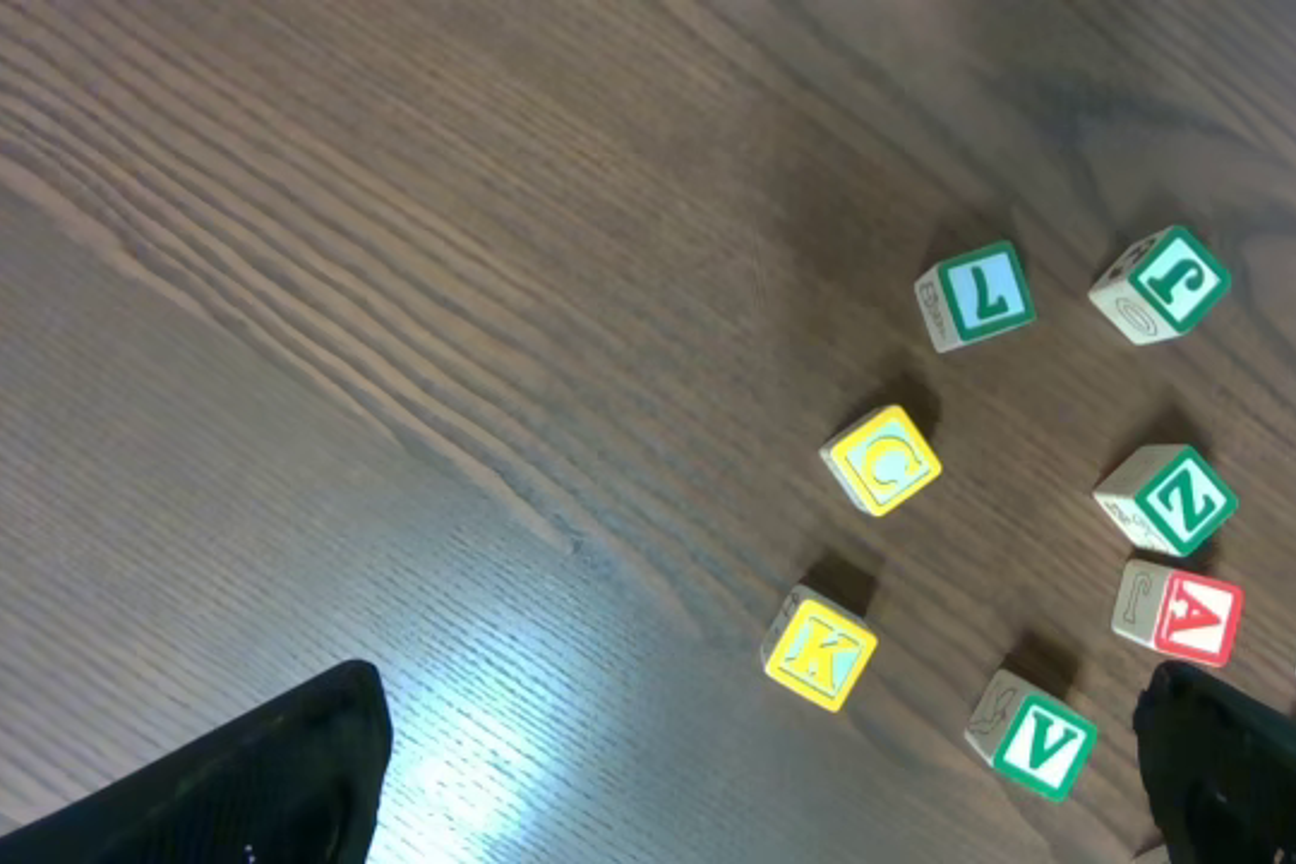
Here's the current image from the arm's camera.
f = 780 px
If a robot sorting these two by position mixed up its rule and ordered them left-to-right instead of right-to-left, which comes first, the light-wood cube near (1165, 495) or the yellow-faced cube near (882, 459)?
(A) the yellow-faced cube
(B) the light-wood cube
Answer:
A
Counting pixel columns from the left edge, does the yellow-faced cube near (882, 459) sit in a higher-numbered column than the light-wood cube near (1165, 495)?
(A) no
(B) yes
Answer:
A
